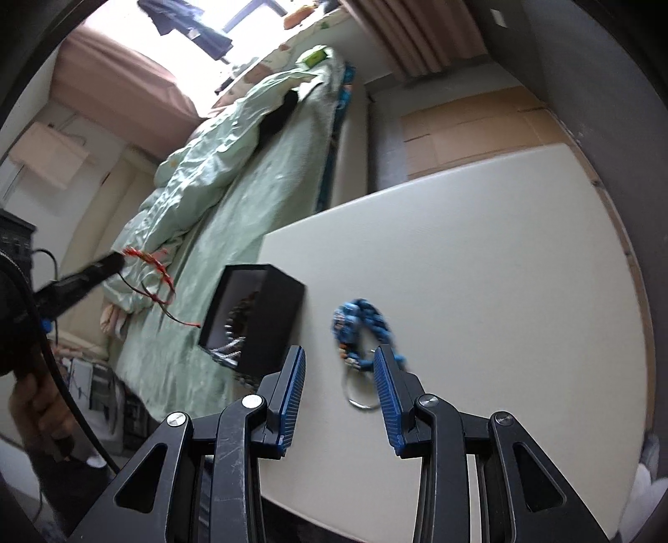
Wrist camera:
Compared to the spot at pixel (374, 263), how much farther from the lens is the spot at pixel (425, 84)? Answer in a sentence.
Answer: With the spot at pixel (374, 263) set to zero depth, the spot at pixel (425, 84) sits at 31.6 inches.
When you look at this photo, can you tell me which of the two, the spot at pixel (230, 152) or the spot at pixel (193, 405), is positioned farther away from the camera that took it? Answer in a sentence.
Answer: Between the spot at pixel (230, 152) and the spot at pixel (193, 405), the more distant from the lens is the spot at pixel (230, 152).
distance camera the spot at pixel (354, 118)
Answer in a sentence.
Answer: Judging by eye, the spot at pixel (354, 118) is 34.8 inches from the camera.
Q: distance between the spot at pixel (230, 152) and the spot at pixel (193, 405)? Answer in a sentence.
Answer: The spot at pixel (230, 152) and the spot at pixel (193, 405) sit about 25.5 inches from each other.
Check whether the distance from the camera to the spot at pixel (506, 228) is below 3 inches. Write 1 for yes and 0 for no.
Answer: 0
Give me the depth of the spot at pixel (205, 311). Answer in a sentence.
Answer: The spot at pixel (205, 311) sits 16.9 inches from the camera.
